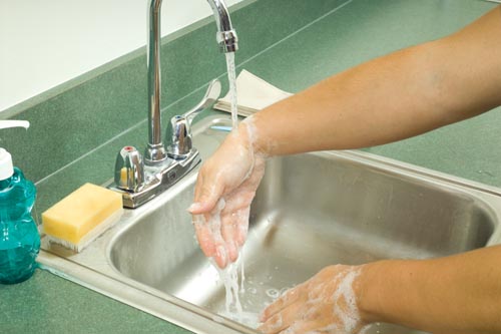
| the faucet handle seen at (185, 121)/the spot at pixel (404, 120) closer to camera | spot at pixel (404, 120) |
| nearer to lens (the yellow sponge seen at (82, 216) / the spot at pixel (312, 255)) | yellow sponge seen at (82, 216) |
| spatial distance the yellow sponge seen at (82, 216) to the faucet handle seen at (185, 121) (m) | 0.23 |
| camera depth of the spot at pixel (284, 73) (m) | 1.81 |
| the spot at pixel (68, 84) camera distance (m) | 1.42 |
